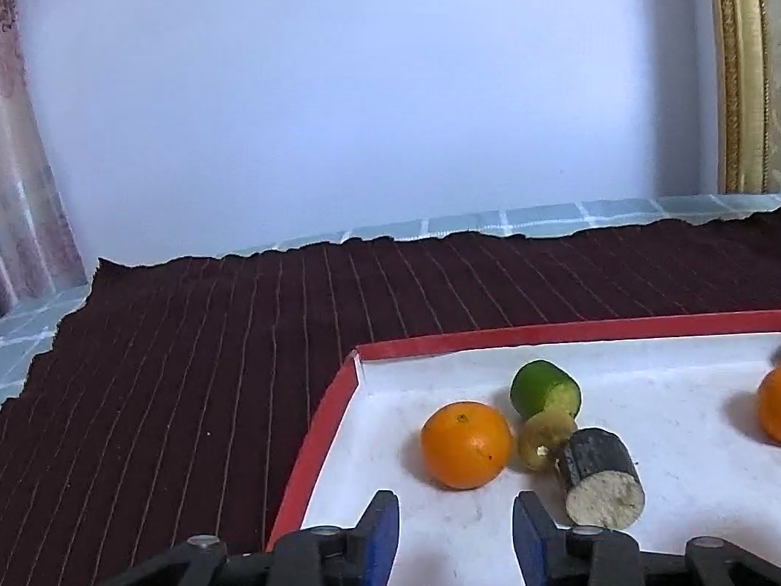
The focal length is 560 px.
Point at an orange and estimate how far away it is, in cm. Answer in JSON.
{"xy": [467, 441], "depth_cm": 24.4}
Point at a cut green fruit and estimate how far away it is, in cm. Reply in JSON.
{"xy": [541, 384], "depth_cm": 27.3}
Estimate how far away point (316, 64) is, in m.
0.735
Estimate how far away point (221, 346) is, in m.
0.413
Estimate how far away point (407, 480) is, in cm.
26.5
